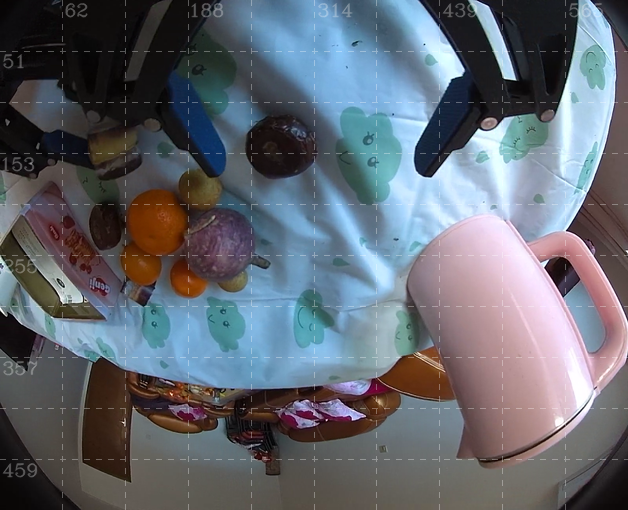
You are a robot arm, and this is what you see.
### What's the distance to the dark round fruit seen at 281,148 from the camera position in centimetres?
11.5 cm

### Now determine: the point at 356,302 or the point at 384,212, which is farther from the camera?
the point at 356,302

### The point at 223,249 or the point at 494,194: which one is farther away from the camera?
the point at 494,194

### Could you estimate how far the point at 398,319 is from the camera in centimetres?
25.6 cm

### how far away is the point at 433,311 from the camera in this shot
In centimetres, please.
20.2 cm

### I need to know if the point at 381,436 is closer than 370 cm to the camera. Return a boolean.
true

